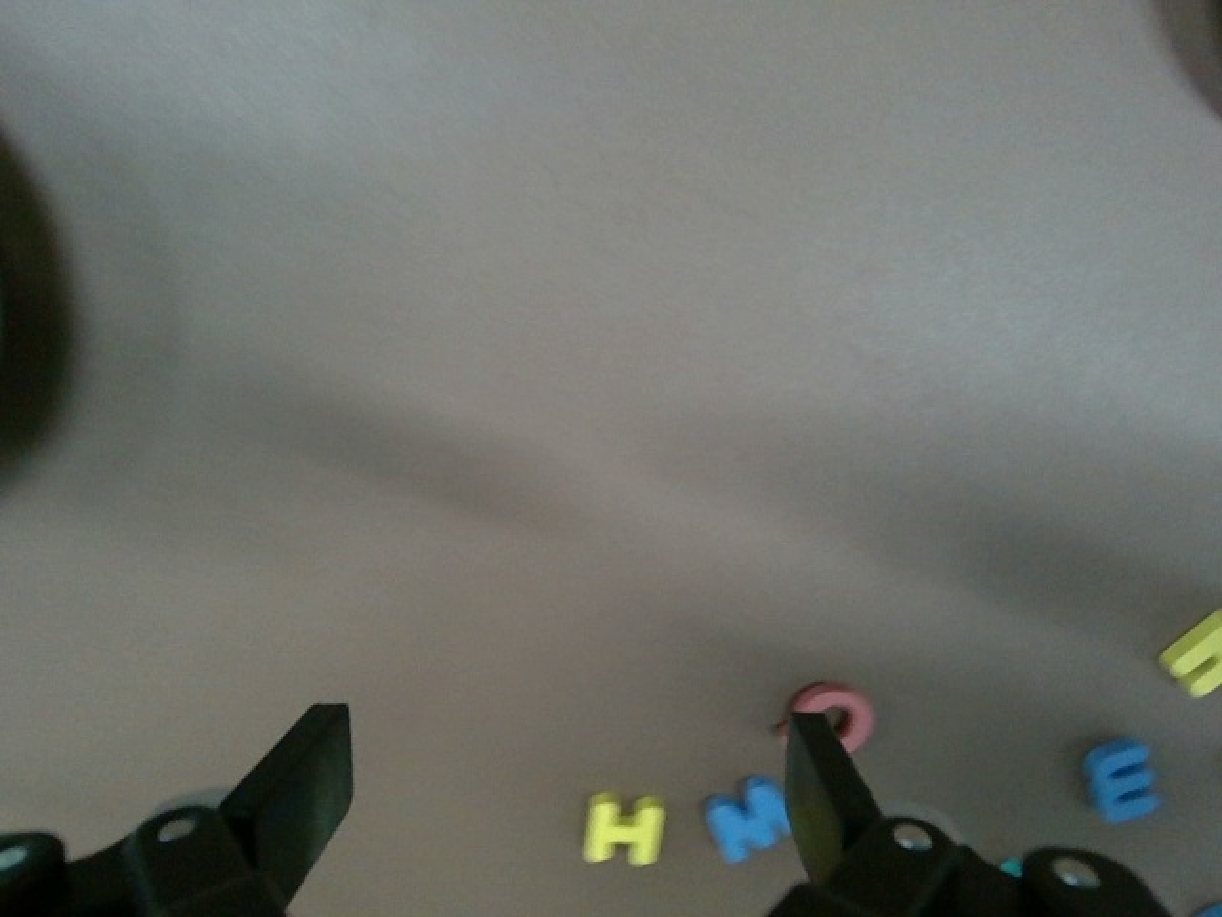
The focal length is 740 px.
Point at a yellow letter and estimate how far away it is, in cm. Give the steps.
Pixel: (638, 831)
Endpoints: (586, 826), (662, 833)
Apparent size = sqrt((662 - 586)**2 + (833 - 826)**2) = 76 px
Physical size ~ 3.5 cm
Depth = focal length * physical size / apparent size = 740 * 3.5 / 76 = 34.1 cm
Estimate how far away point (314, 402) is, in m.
0.283
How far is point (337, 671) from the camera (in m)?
0.315
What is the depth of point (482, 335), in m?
0.278
